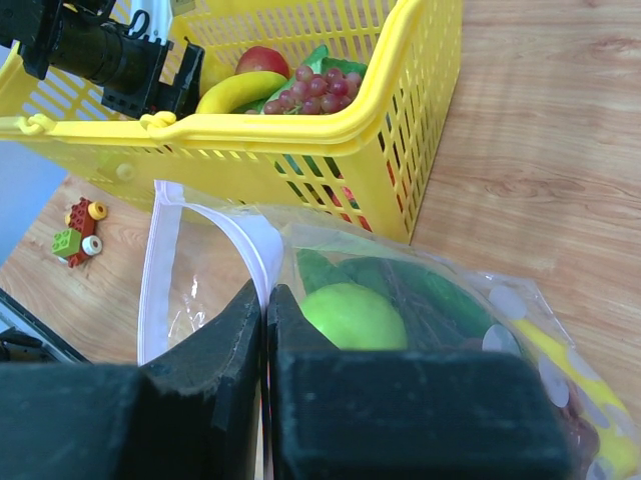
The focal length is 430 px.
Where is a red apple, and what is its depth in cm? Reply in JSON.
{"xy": [260, 59], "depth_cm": 55.2}
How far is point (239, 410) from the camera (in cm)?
8.3
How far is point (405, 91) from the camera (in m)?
0.28
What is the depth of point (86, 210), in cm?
64.7
